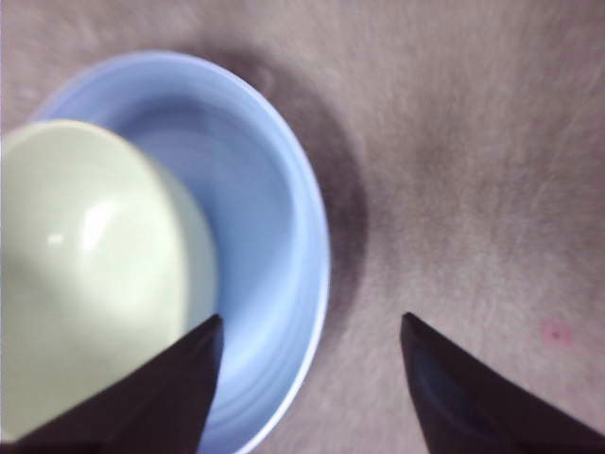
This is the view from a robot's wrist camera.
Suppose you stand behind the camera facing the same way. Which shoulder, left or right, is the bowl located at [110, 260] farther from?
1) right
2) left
1
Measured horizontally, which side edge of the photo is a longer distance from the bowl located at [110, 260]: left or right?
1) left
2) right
2
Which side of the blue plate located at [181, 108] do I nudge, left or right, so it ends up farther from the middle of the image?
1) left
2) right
2
